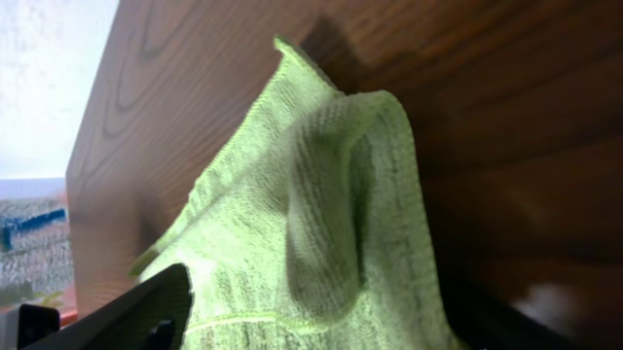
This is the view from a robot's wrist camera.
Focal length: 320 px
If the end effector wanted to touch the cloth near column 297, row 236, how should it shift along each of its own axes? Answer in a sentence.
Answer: For the tool tip to get to the cloth, move it 0.3 centimetres left, 2.1 centimetres up and 0.3 centimetres back.
